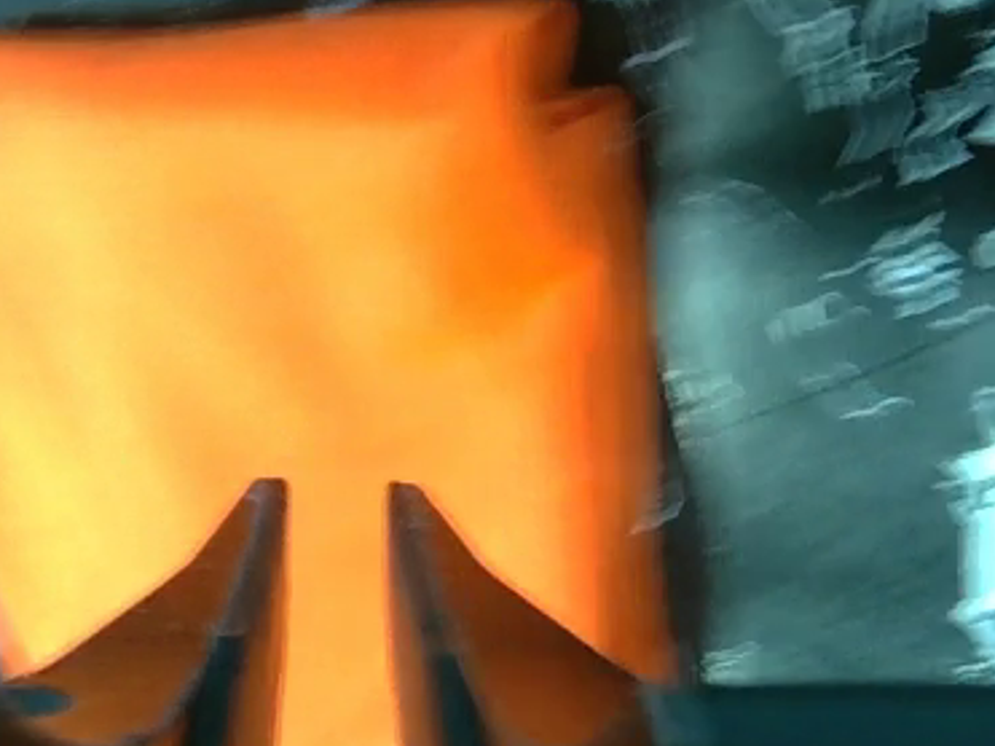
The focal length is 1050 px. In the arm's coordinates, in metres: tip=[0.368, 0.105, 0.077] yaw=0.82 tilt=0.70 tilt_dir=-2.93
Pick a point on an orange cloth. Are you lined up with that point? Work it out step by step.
Orange cloth: pixel (164, 269)
Going straight down, the gripper lands at: (497, 360)
Error right in the picture ≈ -0.073 m
Error up in the picture ≈ 0.003 m
Picture right, in the arm's axes = (cos(yaw), sin(yaw)) = (cos(0.82), sin(0.82)) = (0.682, 0.731)
Picture up, in the arm's axes = (-sin(yaw), cos(yaw)) = (-0.731, 0.682)
Move = error right * picture right + error up * picture up = -0.073 * (0.682, 0.731) + 0.003 * (-0.731, 0.682) = (-0.052, -0.051) m
Goal = tip + move = (0.368, 0.105) + (-0.052, -0.051) = (0.316, 0.054) m
Distance to move = sqrt((-0.052)^2 + (-0.051)^2) = 0.073 m
Lined up (within 0.02 m)? 0.073 >= 0.02, so no
